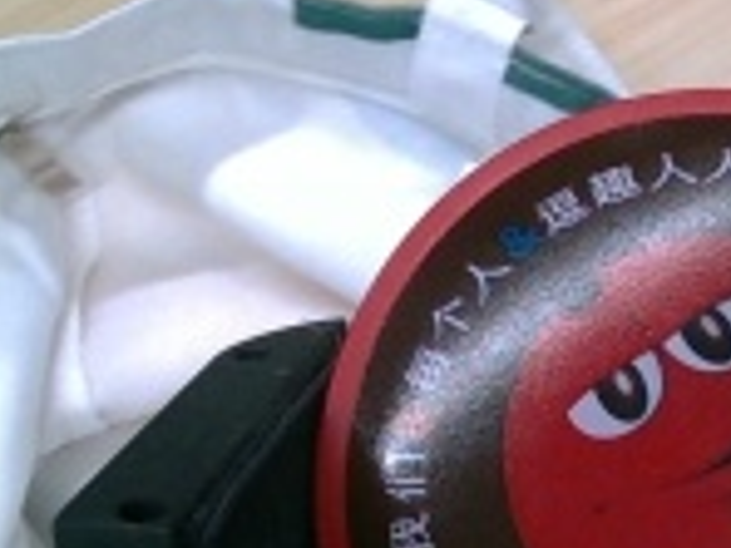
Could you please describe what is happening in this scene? A round red-rimmed object with a cartoon face and Chinese characters on a dark band fills the right side of the view, next to a black part that may belong to the gripper. Behind it is a crumpled white bag-like item with green trim, resting on a light wood-coloured surface. The picture is rather blurry.
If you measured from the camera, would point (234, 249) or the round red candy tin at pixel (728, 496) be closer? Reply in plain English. the round red candy tin at pixel (728, 496)
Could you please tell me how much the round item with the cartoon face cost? I'm sorry, but its price can't be told from the photo.
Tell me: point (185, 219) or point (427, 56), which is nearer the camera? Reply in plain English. Looks like point (427, 56).
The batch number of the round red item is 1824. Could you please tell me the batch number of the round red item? The batch number of the round red item is 1824.
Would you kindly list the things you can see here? I can see a round red object with a cartoon face, a black gripper-like part, a white bag-like item with green trim, and a light wood-coloured surface.
